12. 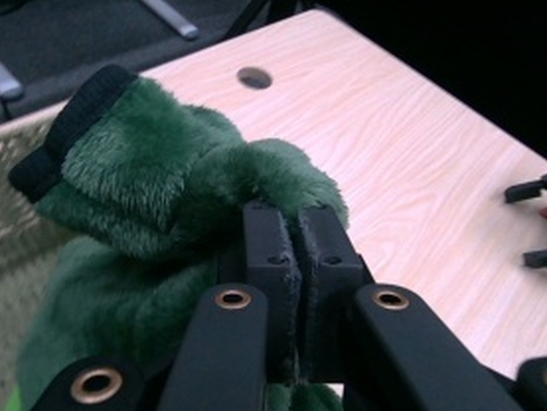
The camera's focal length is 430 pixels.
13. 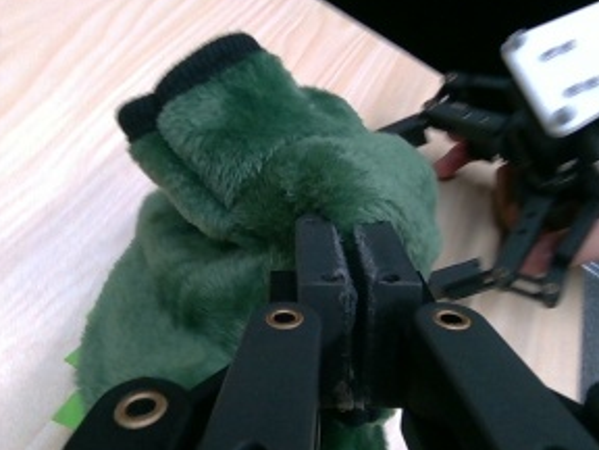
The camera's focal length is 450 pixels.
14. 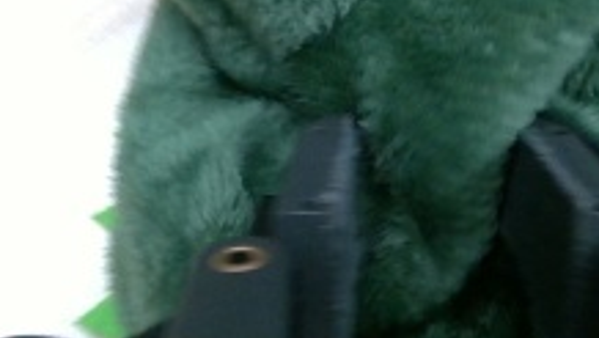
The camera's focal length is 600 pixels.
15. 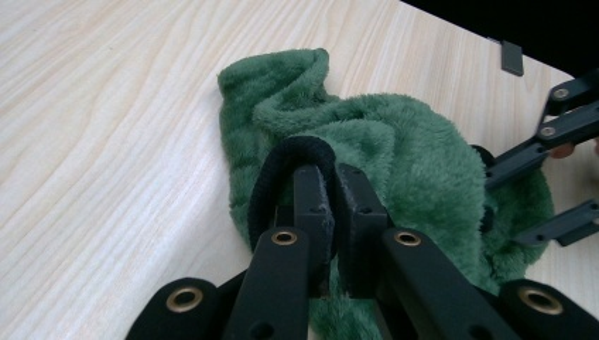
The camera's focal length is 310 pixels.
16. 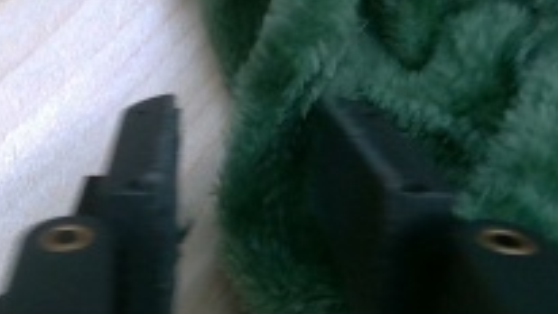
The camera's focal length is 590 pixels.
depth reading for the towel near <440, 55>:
13 cm
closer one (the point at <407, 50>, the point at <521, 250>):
the point at <521, 250>
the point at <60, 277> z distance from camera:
6 cm
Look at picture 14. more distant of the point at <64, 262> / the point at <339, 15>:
the point at <64, 262>
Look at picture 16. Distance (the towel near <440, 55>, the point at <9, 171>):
9 cm
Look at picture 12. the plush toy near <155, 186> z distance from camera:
13 cm
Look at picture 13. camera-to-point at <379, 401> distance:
9 cm
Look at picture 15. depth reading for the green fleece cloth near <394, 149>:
15 cm
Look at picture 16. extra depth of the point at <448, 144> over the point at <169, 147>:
2 cm
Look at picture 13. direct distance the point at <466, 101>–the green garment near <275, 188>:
20 cm
